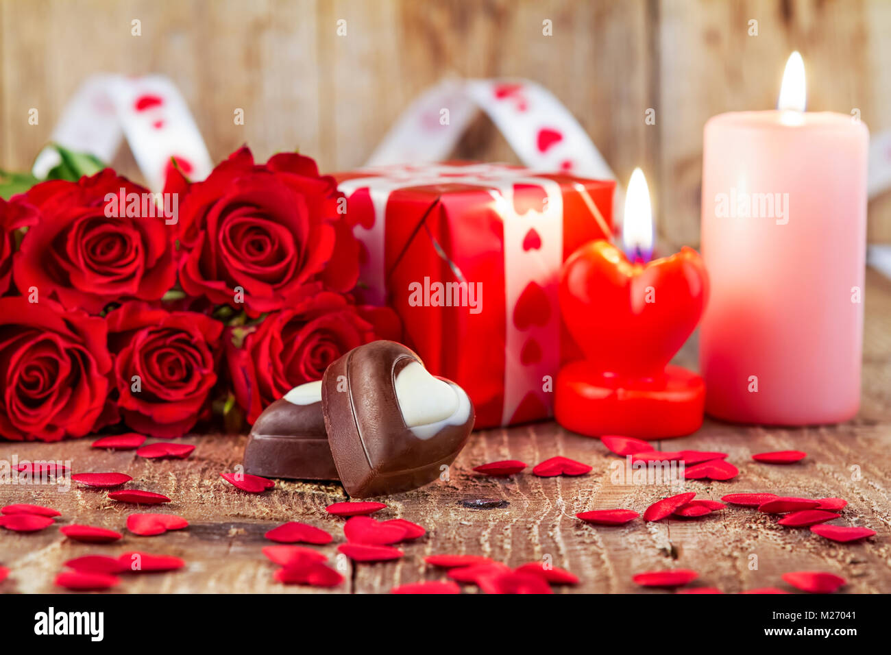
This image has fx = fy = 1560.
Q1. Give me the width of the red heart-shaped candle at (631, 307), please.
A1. Around 4.6 cm, I'd say.

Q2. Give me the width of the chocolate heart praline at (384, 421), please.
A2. Around 4.0 cm, I'd say.

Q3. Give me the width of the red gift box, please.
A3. Around 9.2 cm, I'd say.

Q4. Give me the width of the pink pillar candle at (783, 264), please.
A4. Around 5.2 cm, I'd say.

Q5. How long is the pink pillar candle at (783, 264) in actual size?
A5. It measures roughly 10.3 cm.

